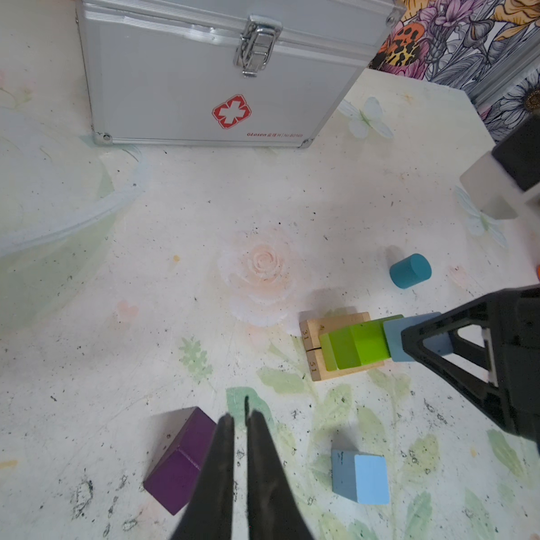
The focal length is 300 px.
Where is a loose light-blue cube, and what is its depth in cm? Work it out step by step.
Pixel: (360, 477)
Endpoints: (331, 476), (387, 476)
Span in the image = 387 - 331 = 56 px
True span ≈ 4.2 cm
Depth = focal length · true span / span in the image = 300 · 4.2 / 56 = 22.5 cm
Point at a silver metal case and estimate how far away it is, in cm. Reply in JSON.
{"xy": [195, 70], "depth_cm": 24.8}
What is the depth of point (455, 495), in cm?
28.2
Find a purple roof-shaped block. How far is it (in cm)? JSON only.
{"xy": [182, 460], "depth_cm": 19.4}
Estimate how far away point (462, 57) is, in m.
0.585
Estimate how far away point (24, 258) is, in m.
0.231
